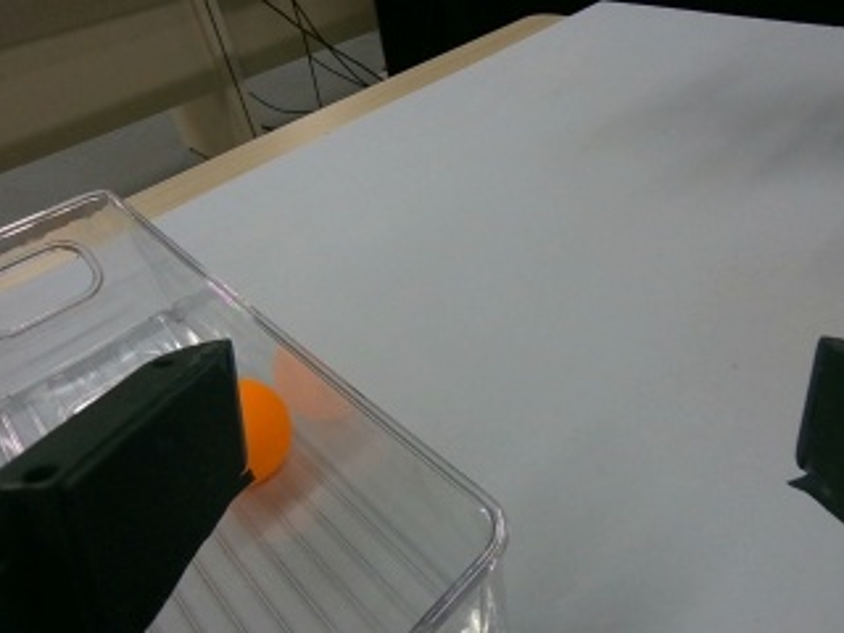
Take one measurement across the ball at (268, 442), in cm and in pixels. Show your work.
True span ≈ 3.6 cm
Opposite edges: (262, 384), (273, 476)
Apparent span = sqrt((273 - 262)^2 + (476 - 384)^2) = 93 px
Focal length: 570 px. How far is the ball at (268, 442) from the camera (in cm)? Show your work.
Distance = focal length * true span / apparent span = 570 * 3.6 / 93 = 22.1 cm
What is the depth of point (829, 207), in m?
0.331
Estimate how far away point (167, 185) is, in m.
0.462
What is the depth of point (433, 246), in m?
0.338
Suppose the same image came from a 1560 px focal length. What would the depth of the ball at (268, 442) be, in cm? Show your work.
Distance = focal length * true span / apparent span = 1560 * 3.6 / 93 = 60.4 cm
